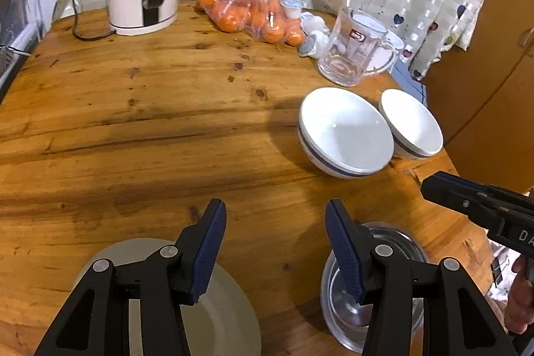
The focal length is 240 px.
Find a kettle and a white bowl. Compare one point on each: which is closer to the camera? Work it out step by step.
Kettle: pixel (141, 6), depth ~ 31.2 cm
White bowl: pixel (345, 134), depth ~ 27.4 cm
Depths: 27.4 < 31.2
Answer: white bowl
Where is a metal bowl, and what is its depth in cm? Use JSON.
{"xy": [347, 319], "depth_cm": 17.3}
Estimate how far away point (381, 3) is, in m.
0.706
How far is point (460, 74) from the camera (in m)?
0.760
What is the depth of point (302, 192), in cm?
25.2
